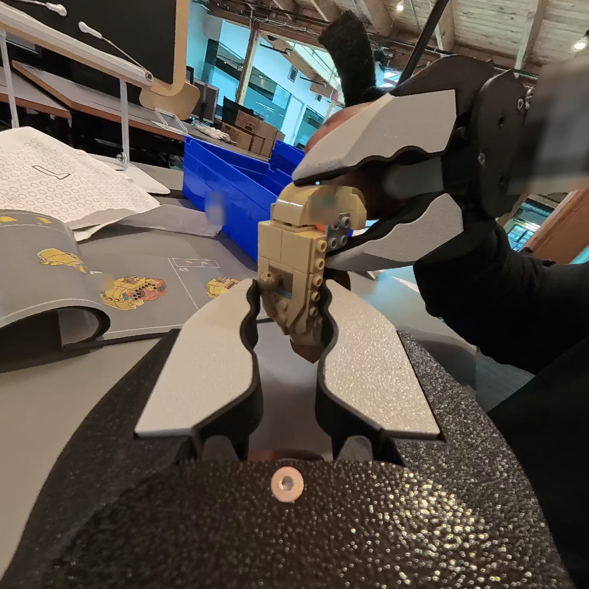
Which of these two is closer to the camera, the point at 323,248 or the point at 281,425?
the point at 323,248

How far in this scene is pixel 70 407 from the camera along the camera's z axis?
0.489ft

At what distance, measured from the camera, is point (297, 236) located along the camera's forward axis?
11.3 centimetres

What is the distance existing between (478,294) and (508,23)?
5.758m

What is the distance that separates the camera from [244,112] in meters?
2.673

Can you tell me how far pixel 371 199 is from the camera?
0.184 metres

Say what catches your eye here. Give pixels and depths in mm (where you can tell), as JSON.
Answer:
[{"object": "blue bins", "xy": [228, 198]}, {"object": "white paper bags", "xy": [42, 177], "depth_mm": 285}, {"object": "open instruction booklet", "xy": [138, 277], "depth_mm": 263}, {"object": "grey tabletop", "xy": [42, 415], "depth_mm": 141}, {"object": "tan brick model", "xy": [293, 253], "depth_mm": 117}]

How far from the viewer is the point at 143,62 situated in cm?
45.9

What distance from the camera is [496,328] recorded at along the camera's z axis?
12.64 inches

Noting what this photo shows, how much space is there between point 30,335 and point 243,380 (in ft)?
0.625

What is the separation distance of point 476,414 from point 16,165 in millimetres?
437

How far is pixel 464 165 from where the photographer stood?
15.2 cm

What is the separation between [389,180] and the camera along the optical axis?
0.171 metres

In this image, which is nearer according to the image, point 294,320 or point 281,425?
point 294,320

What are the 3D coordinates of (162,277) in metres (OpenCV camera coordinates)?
(-0.138, -0.017, 0.277)

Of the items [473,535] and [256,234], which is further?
[256,234]

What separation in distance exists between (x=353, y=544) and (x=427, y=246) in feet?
0.458

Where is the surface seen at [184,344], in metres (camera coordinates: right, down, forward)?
(-0.035, 0.016, 0.084)
